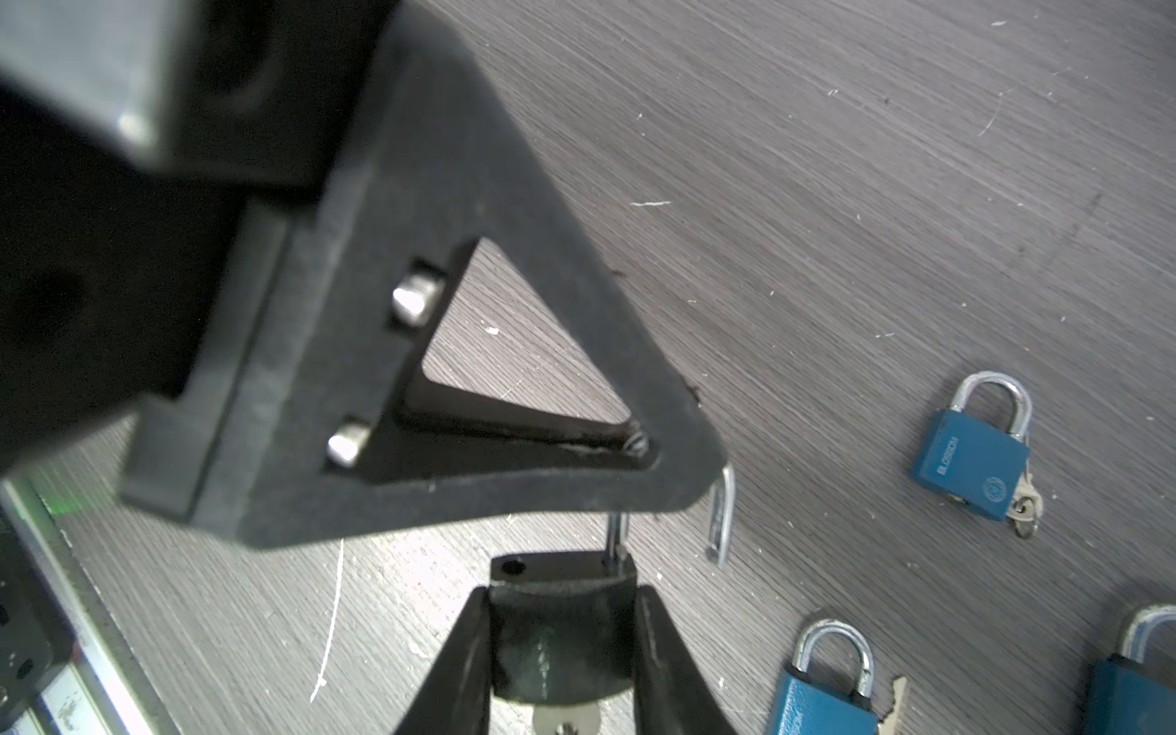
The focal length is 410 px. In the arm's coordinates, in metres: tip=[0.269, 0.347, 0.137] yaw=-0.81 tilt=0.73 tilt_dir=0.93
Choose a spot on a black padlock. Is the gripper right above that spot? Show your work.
Black padlock: pixel (564, 642)
Where the gripper would land: (556, 606)
Error right in the image ≈ 0.003 m
Error up in the image ≈ -0.004 m
Image right, in the arm's axes = (cos(yaw), sin(yaw)) = (cos(-0.81), sin(-0.81)) = (0.689, -0.724)
Image up, in the arm's axes = (-sin(yaw), cos(yaw)) = (0.724, 0.689)
Move = error right × image right + error up × image up = 0.003 × (0.689, -0.724) + (-0.004) × (0.724, 0.689) = (-0.001, -0.005) m
Goal = tip + move = (0.269, 0.347) + (-0.001, -0.005) = (0.268, 0.342) m
Distance to move = √((-0.001)² + (-0.005)²) = 0.005 m
Lined up (within 0.02 m)? 0.005 < 0.02, so yes
